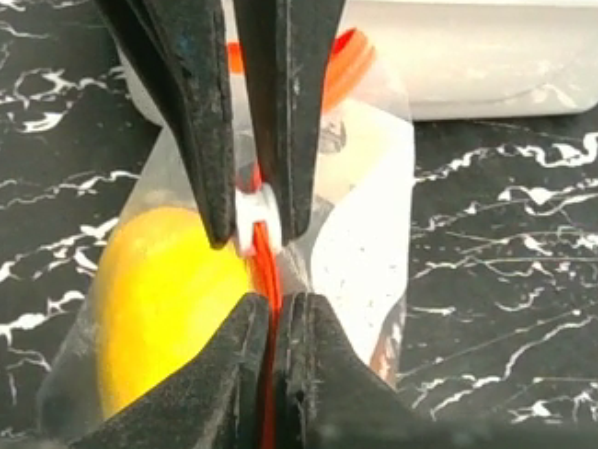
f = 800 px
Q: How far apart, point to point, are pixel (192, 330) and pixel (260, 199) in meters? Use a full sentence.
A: The vector from pixel (192, 330) to pixel (260, 199) has a length of 0.042m.
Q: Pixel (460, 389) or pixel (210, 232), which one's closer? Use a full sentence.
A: In the comparison between pixel (210, 232) and pixel (460, 389), the closer to the camera is pixel (210, 232).
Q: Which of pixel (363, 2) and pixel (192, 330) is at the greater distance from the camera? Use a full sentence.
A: Checking pixel (363, 2) against pixel (192, 330), the farther from the camera turns out to be pixel (363, 2).
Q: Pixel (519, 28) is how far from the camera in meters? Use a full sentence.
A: The depth at pixel (519, 28) is 0.491m.
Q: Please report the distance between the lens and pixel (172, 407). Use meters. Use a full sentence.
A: The depth at pixel (172, 407) is 0.091m.
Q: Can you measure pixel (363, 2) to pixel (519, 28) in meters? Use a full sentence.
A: Pixel (519, 28) lies at a distance from pixel (363, 2) of about 0.122m.
